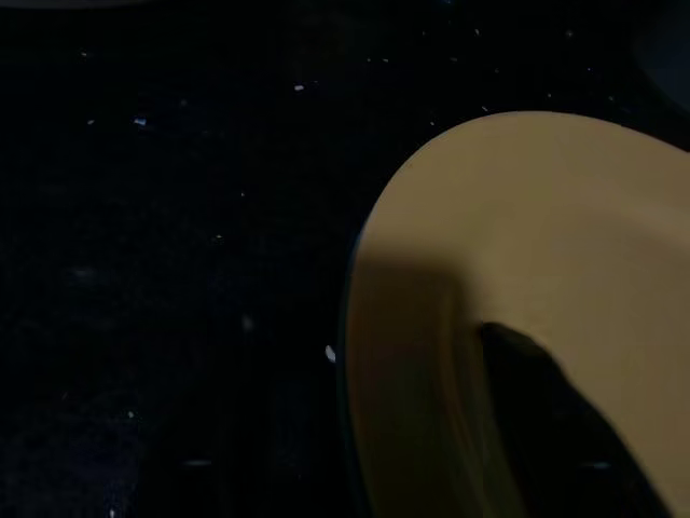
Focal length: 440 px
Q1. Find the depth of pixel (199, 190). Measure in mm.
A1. 139

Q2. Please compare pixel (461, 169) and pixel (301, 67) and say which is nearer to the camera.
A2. pixel (461, 169)

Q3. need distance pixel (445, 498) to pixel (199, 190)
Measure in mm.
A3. 111

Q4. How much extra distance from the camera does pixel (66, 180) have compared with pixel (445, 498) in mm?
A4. 49

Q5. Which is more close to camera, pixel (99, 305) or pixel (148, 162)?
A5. pixel (99, 305)

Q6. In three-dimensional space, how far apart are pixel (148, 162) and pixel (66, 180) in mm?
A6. 24

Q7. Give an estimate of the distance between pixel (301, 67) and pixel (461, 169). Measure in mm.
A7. 98

